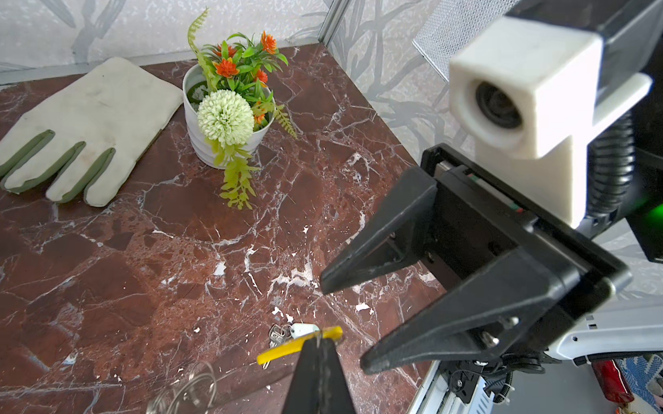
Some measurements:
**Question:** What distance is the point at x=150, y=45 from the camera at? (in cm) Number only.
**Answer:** 49.5

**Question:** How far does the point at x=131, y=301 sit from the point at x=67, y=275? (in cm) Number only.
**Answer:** 7.6

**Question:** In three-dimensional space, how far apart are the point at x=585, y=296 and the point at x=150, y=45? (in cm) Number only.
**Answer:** 67.1

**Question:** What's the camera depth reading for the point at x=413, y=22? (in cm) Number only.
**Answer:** 67.0

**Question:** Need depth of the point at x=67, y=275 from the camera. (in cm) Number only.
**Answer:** 30.7

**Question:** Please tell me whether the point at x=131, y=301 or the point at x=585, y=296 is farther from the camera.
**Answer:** point at x=131, y=301

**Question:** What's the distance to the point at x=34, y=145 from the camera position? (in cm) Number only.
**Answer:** 32.5

